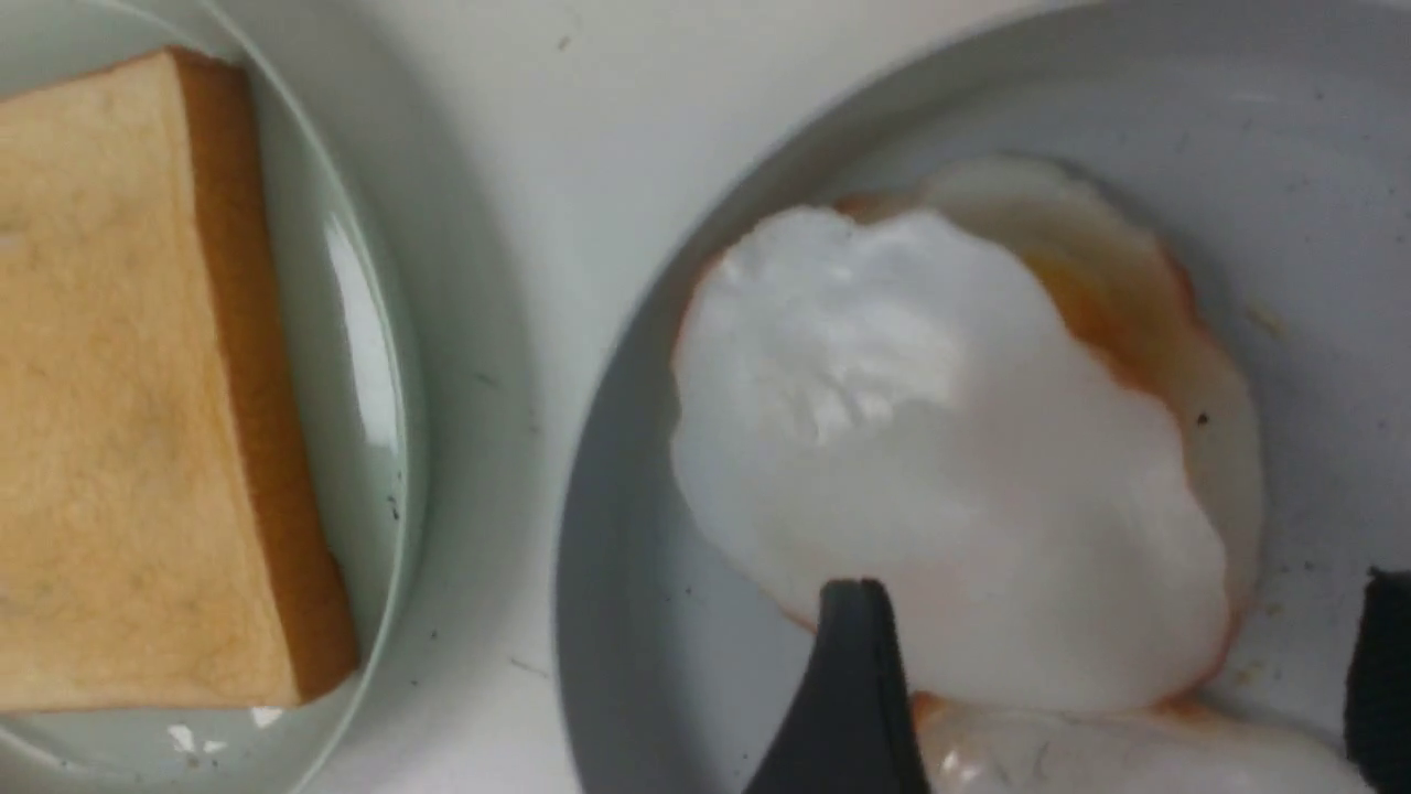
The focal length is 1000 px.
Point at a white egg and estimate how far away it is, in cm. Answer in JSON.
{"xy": [967, 437], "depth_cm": 14.1}
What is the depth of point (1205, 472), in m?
0.149
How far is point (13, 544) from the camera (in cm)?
19.9
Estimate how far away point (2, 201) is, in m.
0.188
